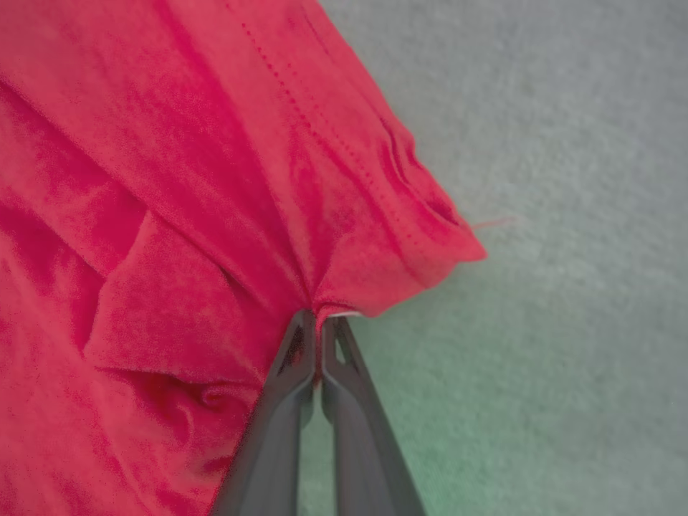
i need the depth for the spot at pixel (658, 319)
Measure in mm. Close to 115 mm.
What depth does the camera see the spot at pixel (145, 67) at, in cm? Depth: 9.2 cm.
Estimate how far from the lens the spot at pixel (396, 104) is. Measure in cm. About 11.1 cm from the camera.
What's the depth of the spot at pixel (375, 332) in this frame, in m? The spot at pixel (375, 332) sits about 0.108 m away.
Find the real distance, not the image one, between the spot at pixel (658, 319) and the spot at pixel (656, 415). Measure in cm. Looks like 3.0 cm.
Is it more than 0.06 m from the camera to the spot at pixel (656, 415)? yes
